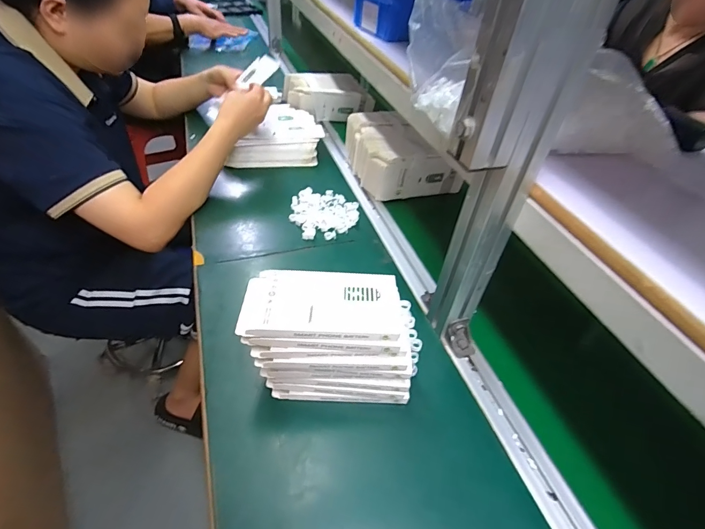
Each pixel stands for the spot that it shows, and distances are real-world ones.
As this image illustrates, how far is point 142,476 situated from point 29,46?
101.0 centimetres

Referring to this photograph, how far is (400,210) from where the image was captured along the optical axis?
27.49 inches

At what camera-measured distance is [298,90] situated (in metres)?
0.863

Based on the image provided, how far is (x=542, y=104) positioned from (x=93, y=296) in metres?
0.848

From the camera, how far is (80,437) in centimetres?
106.0

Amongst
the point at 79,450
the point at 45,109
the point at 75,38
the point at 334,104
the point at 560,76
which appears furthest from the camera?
the point at 79,450

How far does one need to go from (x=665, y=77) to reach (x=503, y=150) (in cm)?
86.5

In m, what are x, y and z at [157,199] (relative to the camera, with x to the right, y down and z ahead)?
(-0.311, -0.104, 0.599)

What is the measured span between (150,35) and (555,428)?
1.338 m

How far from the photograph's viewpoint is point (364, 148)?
682 millimetres

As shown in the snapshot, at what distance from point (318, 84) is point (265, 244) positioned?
48.5 centimetres

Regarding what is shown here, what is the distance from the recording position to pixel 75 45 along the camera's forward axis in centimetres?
57.6

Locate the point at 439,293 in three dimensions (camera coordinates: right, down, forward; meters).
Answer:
(0.111, 0.036, 0.479)

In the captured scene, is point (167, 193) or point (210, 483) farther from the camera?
point (167, 193)

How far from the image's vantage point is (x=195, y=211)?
63.6cm

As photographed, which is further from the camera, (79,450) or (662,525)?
(79,450)

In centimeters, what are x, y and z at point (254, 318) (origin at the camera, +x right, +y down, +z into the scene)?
(-9.2, 5.1, 35.1)

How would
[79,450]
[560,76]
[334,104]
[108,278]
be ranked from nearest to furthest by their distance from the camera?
[560,76]
[108,278]
[334,104]
[79,450]

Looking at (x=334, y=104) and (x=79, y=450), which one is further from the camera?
(x=79, y=450)

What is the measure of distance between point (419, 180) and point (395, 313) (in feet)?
1.286

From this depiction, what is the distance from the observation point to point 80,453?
3.423 feet

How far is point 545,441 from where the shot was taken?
0.452 meters

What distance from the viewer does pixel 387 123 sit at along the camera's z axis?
73.2 centimetres
